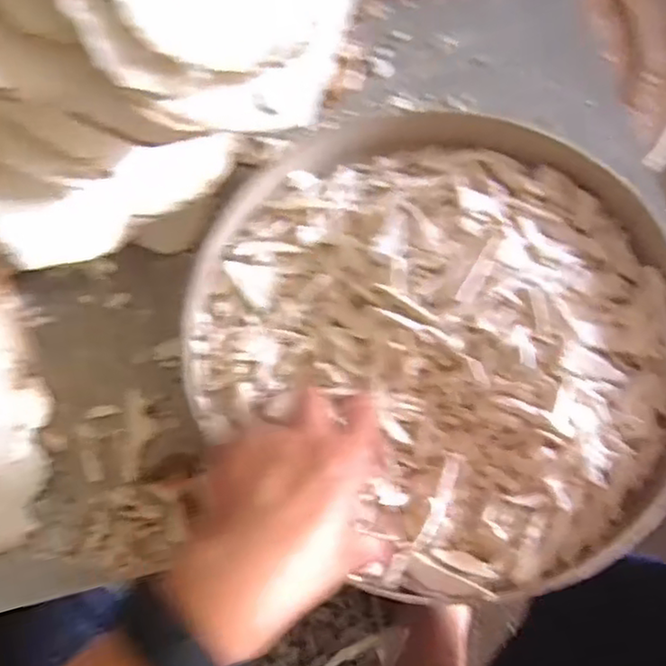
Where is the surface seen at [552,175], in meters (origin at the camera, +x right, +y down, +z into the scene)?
(0.143, -0.098, 0.471)

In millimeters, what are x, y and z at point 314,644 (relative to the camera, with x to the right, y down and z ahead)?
(-23, 357, 725)

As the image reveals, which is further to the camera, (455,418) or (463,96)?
(463,96)

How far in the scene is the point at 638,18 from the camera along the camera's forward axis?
21.81 inches

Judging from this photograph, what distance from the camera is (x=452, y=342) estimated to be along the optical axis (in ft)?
1.360

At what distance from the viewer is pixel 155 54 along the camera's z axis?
31.3 cm

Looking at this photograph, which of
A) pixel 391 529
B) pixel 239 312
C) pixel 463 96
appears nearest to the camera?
pixel 391 529

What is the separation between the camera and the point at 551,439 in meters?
0.385

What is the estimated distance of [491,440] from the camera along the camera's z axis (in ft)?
1.316

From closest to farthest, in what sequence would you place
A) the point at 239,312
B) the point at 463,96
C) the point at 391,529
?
1. the point at 391,529
2. the point at 239,312
3. the point at 463,96

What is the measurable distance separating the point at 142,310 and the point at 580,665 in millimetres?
377

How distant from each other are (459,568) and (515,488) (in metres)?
0.058

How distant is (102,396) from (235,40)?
0.233 metres

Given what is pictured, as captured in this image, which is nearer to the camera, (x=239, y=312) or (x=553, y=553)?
(x=553, y=553)

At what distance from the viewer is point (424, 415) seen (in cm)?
40.7

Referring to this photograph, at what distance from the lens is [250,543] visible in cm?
28.2

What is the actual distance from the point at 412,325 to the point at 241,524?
0.178 m

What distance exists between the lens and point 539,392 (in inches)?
15.89

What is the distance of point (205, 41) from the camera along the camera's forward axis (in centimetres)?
32.2

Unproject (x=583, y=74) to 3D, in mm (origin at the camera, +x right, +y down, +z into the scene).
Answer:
(179, -180, 526)

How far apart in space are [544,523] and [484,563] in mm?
44

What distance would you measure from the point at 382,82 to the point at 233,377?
0.249 m
